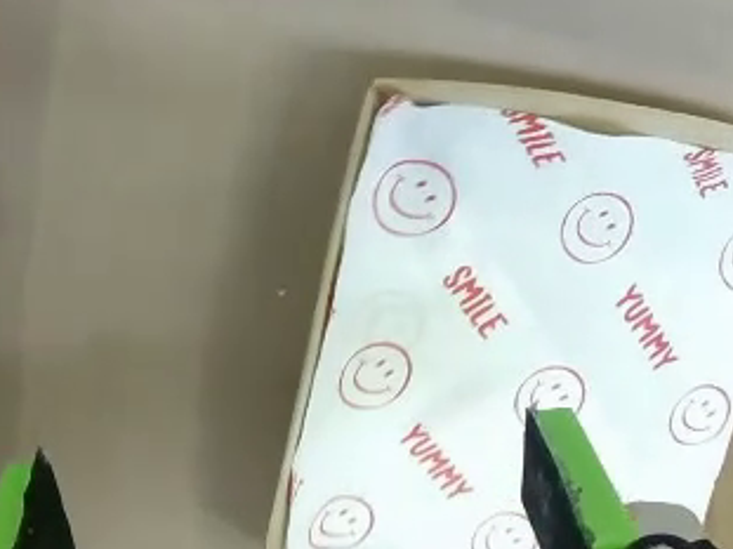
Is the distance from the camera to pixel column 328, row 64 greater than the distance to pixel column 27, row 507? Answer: Yes
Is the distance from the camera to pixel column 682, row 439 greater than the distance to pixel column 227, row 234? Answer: Yes
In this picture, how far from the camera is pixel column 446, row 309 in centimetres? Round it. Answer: 20 cm
